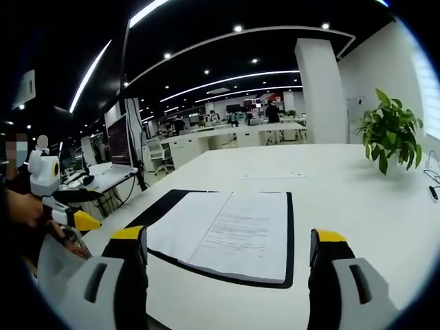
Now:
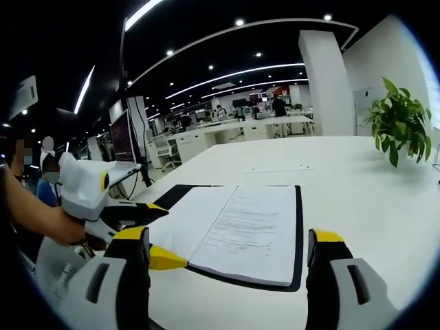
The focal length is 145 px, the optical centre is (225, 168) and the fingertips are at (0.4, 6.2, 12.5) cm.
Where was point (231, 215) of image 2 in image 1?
[226, 219]
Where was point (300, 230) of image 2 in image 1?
[291, 234]
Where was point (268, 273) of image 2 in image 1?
[262, 271]
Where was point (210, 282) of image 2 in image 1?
[208, 281]
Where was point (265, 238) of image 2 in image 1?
[258, 240]
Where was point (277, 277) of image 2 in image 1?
[271, 275]
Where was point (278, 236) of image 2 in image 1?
[271, 239]
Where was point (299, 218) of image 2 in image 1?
[290, 223]
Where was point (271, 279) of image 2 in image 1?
[265, 277]
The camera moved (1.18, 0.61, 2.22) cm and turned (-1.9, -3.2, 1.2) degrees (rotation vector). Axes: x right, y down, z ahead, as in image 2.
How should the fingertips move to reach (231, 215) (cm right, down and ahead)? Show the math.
Same point in image 1: (226, 219)
Lens distortion: small
Corrected for the turn = (226, 219) rotated by (1.9, 3.2, -1.2) degrees = (235, 214)
Disparity in x = 235 - 231 = 4 px, too small to triangulate
Estimated depth: about 33.7 cm
Right of the camera: about 1.3 cm
Down from the camera: about 11.3 cm
Offset = (right, down, depth) - fingertips = (1.3, 11.3, 33.7) - (0.4, 6.2, 12.5) = (0.9, 5.1, 21.2) cm
Would the fingertips close on that exact spot? no
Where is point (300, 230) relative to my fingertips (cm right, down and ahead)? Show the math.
Same point in image 1: (291, 234)
Lens distortion: too large to triangulate
Estimated depth: about 24.7 cm
Right of the camera: about 15.2 cm
Down from the camera: about 12.6 cm
Offset = (right, down, depth) - fingertips = (15.2, 12.6, 24.7) - (0.4, 6.2, 12.5) = (14.8, 6.4, 12.2) cm
Would the fingertips close on that exact spot? no
